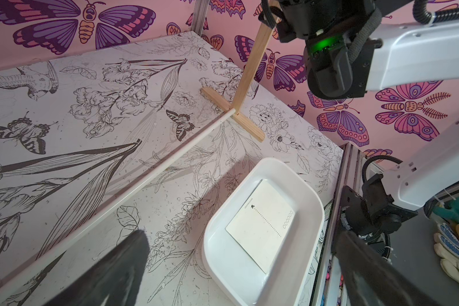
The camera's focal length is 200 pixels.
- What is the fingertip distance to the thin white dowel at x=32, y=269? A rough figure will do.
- Roughly 322 millimetres.
